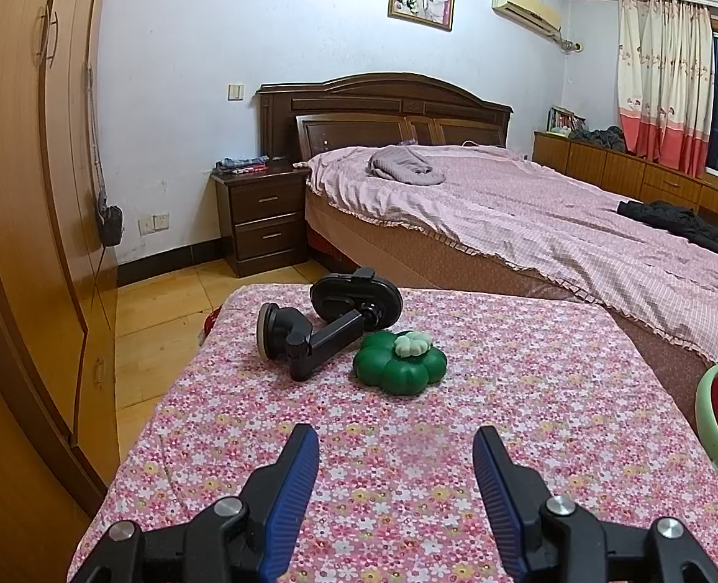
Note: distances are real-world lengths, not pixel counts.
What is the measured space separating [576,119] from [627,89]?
0.673 meters

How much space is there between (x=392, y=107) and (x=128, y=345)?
6.851ft

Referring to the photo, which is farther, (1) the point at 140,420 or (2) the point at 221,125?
(2) the point at 221,125

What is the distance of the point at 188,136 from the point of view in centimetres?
182.2

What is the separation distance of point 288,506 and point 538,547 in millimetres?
60

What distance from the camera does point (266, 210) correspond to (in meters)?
1.880

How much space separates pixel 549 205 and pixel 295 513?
1716mm

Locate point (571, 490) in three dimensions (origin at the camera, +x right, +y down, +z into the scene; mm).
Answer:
(173, 161, 247)

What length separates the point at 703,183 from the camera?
6.425 feet

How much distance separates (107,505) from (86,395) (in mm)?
650

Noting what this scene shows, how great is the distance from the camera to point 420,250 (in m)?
1.286

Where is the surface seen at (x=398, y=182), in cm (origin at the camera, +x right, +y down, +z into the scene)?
(16.6, -48.8, 164.4)

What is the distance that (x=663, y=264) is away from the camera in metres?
0.877

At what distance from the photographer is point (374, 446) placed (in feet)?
1.001

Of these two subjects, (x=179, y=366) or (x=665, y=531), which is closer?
(x=665, y=531)

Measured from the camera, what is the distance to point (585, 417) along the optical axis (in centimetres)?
31.8

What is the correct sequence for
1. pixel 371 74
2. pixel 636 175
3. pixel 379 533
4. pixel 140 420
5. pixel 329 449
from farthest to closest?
1. pixel 636 175
2. pixel 371 74
3. pixel 140 420
4. pixel 329 449
5. pixel 379 533

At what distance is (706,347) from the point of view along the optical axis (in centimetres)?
55.7

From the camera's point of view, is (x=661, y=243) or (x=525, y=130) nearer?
(x=661, y=243)

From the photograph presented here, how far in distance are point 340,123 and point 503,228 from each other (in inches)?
56.73

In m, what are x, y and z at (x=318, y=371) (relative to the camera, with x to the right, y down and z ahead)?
(-0.044, 0.084, 0.398)

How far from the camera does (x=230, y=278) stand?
1946mm

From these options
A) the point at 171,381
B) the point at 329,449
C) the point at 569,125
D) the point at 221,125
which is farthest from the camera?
the point at 569,125
